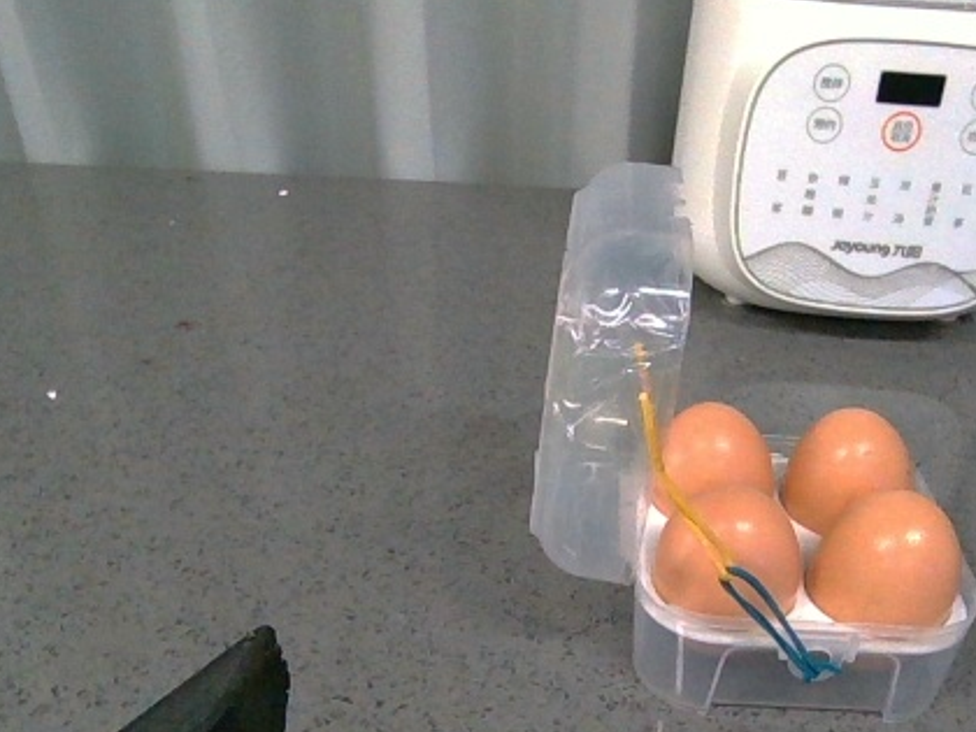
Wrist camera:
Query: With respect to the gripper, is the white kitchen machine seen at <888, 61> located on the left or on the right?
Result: Right.
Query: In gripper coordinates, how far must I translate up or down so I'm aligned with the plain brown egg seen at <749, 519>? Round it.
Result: 3 inches down.
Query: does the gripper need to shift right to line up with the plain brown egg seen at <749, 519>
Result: Yes.
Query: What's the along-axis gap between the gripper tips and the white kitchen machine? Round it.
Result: 15 inches.
